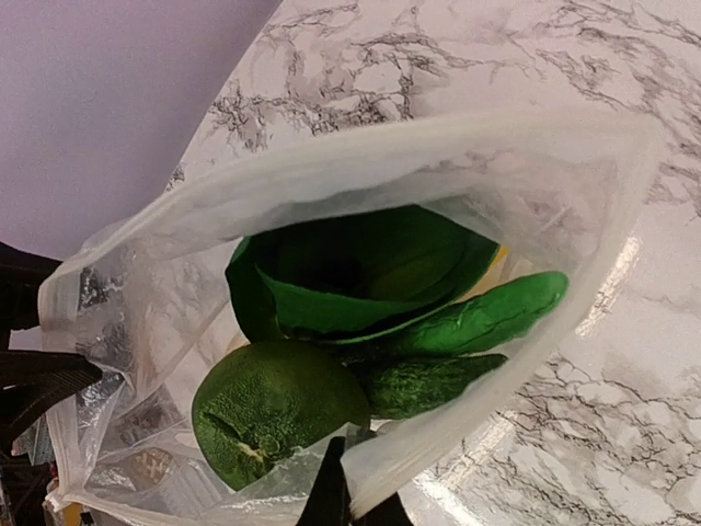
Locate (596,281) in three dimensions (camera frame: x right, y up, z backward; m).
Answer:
(0.173, -0.014, -0.217)

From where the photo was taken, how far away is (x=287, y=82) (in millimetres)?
423

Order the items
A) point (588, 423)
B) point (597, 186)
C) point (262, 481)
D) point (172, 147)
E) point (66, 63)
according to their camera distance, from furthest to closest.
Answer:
1. point (172, 147)
2. point (66, 63)
3. point (597, 186)
4. point (588, 423)
5. point (262, 481)

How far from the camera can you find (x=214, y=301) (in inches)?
16.14

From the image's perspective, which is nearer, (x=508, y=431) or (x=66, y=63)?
(x=508, y=431)

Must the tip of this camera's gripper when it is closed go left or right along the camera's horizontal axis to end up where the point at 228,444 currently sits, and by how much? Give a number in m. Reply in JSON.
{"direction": "left", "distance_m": 0.044}

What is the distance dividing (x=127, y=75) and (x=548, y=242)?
0.57 m

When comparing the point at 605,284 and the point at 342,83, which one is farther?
the point at 342,83

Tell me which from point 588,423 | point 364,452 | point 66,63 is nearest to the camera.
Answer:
point 364,452

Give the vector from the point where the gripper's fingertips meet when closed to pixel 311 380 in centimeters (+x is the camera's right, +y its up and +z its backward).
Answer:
(-1.2, 0.7, -4.1)

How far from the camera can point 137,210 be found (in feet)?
1.94

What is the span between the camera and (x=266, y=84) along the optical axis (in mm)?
445

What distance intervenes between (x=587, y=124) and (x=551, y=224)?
0.09 m

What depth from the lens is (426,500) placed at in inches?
9.83

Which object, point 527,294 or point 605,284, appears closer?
point 527,294

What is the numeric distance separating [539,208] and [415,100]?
153mm

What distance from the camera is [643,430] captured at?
0.582 feet

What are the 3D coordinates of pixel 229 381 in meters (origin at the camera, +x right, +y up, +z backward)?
(-0.043, -0.046, -0.135)

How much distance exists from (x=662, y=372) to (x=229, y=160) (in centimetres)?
49.1

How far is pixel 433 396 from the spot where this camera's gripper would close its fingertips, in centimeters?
5.4

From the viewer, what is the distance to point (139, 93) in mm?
485

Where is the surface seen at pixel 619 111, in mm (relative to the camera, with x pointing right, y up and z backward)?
(211, 113, -218)

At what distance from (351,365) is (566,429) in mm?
171

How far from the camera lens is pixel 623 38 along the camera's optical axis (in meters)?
0.22

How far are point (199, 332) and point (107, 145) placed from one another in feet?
1.11

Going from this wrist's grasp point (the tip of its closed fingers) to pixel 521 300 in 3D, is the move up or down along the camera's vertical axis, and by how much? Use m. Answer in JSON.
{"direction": "up", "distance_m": 0.037}

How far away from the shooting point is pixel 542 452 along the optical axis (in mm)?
213
